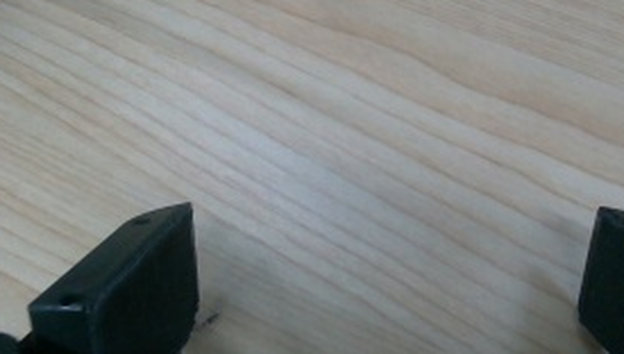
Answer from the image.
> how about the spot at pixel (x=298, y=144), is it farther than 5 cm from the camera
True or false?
True
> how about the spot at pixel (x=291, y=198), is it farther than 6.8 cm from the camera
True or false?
True
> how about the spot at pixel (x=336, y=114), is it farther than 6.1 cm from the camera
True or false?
True
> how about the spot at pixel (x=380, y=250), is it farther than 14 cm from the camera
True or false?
False
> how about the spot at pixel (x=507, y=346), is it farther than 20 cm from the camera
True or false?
False
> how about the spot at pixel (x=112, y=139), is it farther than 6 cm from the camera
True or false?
True
